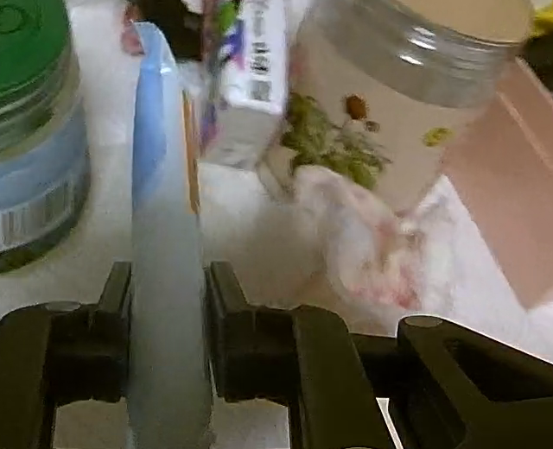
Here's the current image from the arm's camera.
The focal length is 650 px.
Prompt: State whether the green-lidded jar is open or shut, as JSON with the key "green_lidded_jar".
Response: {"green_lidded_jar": "shut"}

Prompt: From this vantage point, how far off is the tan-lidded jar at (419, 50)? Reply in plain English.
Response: Somewhere near 6.9 inches.

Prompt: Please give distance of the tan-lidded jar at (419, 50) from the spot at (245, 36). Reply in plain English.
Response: ~2.5 inches

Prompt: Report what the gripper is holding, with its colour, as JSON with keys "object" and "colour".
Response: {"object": "slim flat packet or carton", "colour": "pale blue and white"}

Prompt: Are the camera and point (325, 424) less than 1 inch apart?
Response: no

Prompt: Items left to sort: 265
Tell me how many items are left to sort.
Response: 265 items

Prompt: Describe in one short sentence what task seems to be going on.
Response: The gripper seems to be picking up or moving an item among jars and packages on a white surface.

